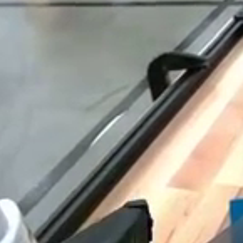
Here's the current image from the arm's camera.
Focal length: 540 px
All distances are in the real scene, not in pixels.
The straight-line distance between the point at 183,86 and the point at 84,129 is 1.8 meters.
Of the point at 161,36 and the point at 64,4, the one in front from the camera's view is the point at 161,36.
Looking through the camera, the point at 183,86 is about 0.7 meters away.
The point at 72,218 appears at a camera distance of 0.5 meters.
